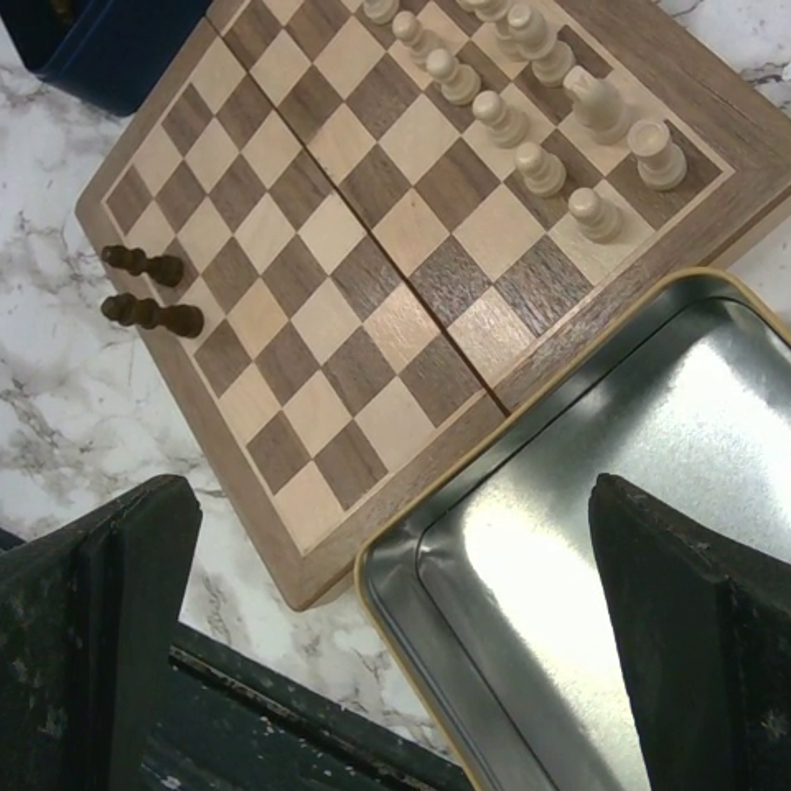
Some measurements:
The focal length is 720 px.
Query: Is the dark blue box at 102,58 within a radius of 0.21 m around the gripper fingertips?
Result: Nope.
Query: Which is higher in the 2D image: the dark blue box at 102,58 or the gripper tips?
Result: The dark blue box at 102,58.
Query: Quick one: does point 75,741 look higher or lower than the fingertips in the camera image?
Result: Lower.
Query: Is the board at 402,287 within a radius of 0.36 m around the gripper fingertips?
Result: Yep.
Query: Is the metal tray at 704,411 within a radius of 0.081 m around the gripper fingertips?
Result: Nope.
